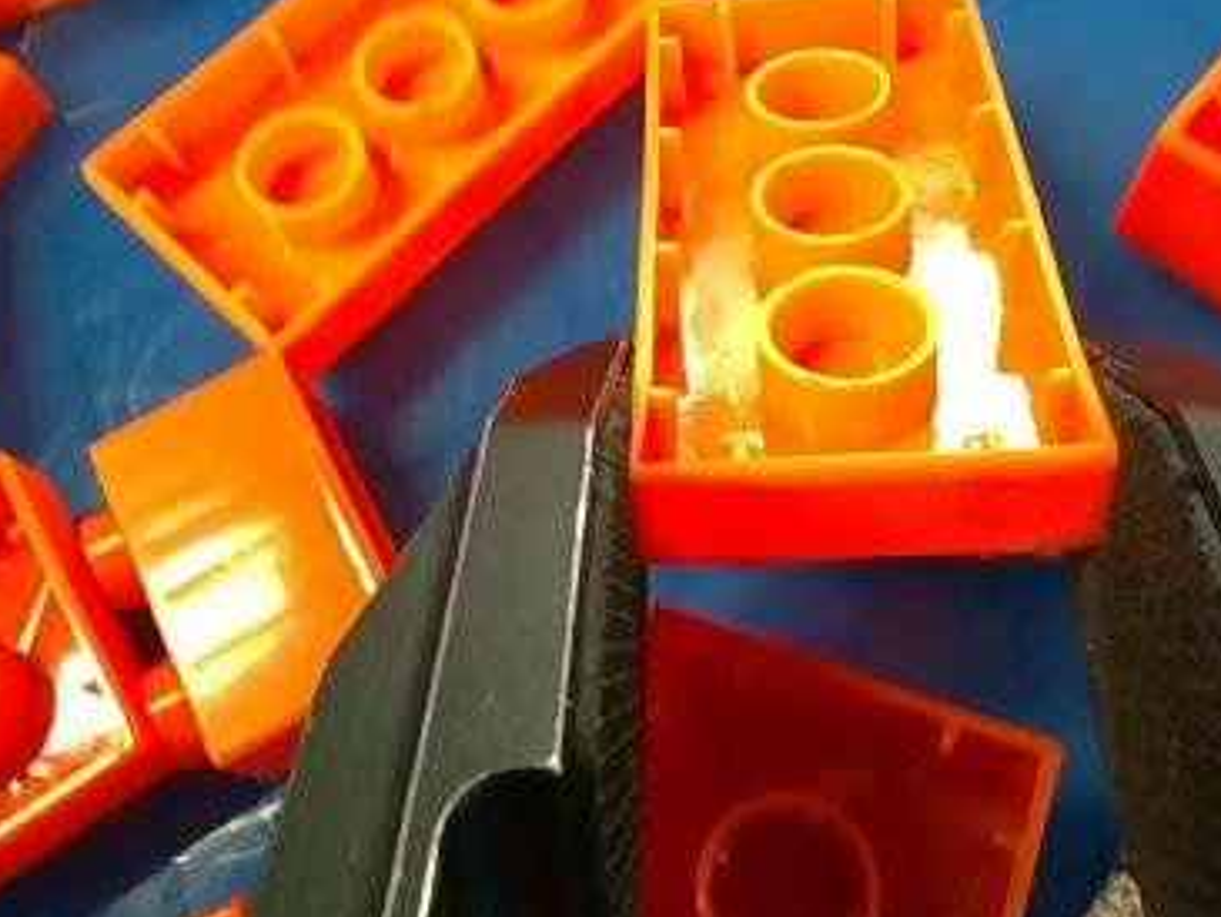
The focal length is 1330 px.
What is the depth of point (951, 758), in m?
0.096
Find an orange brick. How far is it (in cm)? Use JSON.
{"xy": [864, 105], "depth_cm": 11.1}
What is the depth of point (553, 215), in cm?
13.6
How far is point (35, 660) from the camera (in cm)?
10.9
